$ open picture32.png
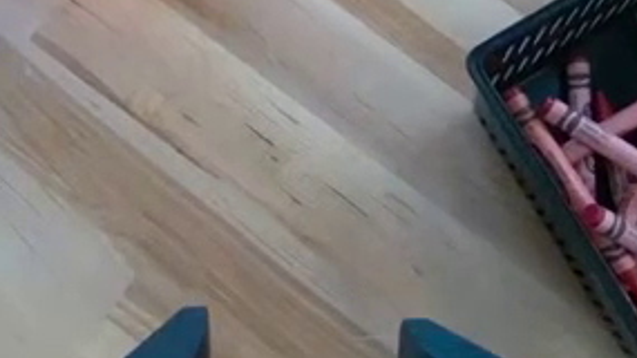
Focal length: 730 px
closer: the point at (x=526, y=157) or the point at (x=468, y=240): The point at (x=526, y=157).
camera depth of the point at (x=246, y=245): 29.2cm.
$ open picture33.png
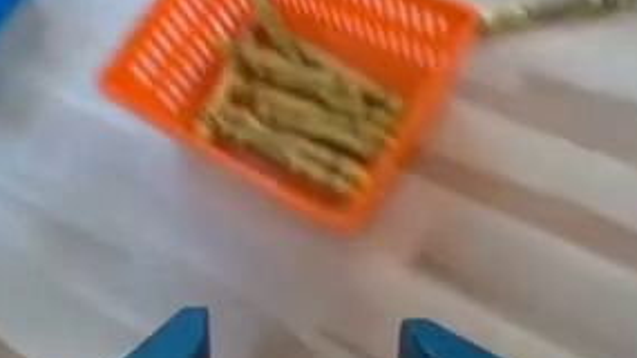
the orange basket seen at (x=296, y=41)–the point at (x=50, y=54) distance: 16.4cm.
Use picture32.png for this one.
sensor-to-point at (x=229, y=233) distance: 29.2cm.
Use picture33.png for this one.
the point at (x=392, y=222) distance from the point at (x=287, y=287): 6.0cm.
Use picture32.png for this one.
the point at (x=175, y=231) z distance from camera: 29.0cm.
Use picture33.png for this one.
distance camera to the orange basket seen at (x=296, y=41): 39.3cm.
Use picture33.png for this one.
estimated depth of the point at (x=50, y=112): 42.7cm.
